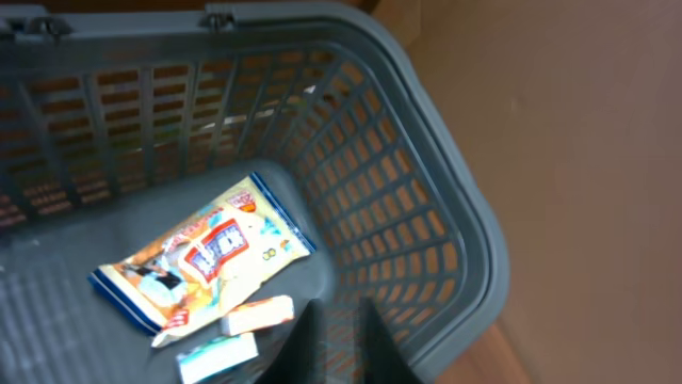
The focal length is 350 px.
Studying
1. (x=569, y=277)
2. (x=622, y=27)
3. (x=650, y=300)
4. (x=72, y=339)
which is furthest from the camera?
(x=569, y=277)

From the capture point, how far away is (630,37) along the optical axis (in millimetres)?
376

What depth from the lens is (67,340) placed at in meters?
0.339

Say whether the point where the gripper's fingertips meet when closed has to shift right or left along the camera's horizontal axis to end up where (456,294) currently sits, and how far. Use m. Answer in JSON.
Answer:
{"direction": "right", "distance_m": 0.098}

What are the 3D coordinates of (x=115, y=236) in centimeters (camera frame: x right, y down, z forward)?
(-25.5, 4.9, 38.6)

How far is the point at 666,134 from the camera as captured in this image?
1.263ft

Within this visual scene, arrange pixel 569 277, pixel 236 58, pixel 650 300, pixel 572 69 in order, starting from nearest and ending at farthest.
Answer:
pixel 236 58
pixel 572 69
pixel 650 300
pixel 569 277

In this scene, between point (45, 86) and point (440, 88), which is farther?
point (440, 88)

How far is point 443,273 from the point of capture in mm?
327

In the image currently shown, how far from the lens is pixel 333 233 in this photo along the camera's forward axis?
0.469 metres

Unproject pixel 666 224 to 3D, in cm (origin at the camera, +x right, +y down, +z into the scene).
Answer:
(39.4, 3.8, 41.5)

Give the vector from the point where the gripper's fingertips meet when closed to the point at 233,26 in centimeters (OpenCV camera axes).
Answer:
(-7.6, -15.2, 14.9)

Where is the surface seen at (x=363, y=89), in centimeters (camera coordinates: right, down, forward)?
(2.2, -10.5, 35.0)

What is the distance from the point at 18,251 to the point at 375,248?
1.214 ft

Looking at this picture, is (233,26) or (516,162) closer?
(233,26)

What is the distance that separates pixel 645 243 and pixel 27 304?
0.706 metres

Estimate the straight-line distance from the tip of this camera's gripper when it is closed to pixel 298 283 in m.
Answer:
0.383

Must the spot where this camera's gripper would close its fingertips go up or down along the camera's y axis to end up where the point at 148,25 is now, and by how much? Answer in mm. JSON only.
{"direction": "up", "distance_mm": 140}

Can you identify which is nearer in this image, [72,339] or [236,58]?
[236,58]

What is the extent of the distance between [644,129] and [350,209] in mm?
355

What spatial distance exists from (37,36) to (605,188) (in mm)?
580

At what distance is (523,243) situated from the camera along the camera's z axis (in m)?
0.567

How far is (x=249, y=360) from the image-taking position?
0.357 meters

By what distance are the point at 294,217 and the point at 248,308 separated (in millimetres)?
154

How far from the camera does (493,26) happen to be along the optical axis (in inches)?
18.75

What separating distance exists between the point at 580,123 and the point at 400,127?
27.4 centimetres

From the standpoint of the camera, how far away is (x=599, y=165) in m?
0.445
